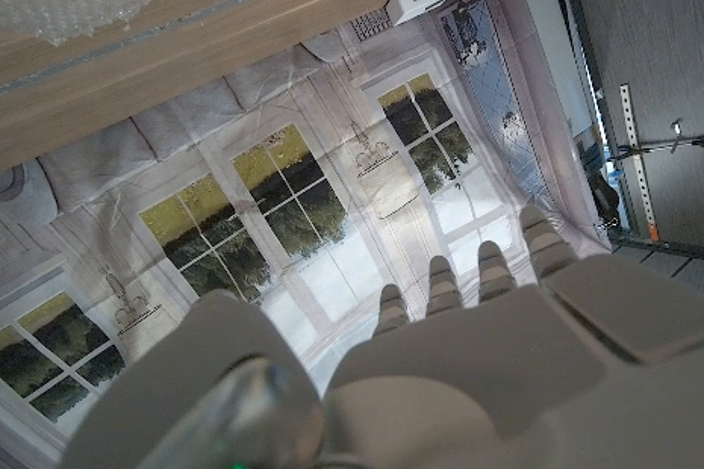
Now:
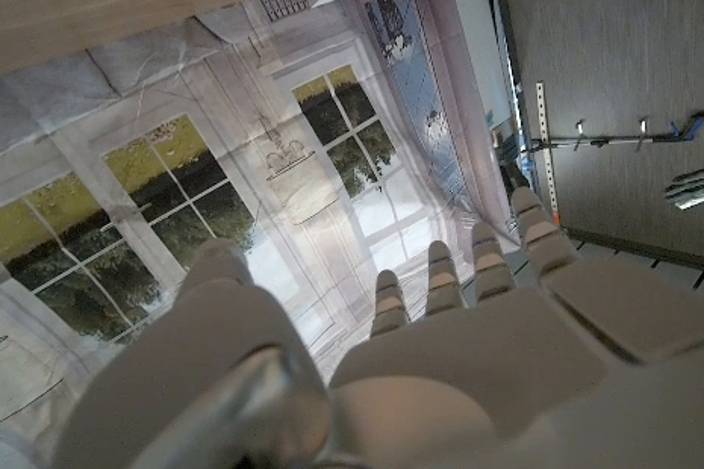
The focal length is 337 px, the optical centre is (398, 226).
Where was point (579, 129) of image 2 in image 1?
[675, 129]
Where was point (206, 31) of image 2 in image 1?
[309, 54]
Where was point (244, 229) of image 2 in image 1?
[337, 221]
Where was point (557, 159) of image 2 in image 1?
[651, 165]
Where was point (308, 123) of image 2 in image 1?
[391, 126]
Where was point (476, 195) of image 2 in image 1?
[558, 196]
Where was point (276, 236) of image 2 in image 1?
[364, 229]
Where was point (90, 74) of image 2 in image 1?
[225, 96]
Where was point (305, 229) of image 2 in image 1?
[389, 223]
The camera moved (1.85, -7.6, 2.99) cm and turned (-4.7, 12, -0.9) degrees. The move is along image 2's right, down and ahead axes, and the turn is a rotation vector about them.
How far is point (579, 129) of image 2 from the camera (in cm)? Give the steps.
Match in image 1: (675, 129)
Lens distortion: small, but non-square pixels can throw off triangulation
Depth ≈ 178.8 cm
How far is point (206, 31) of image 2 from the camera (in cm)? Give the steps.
Match in image 1: (309, 54)
Lens distortion: small, but non-square pixels can throw off triangulation
Depth ≈ 61.5 cm
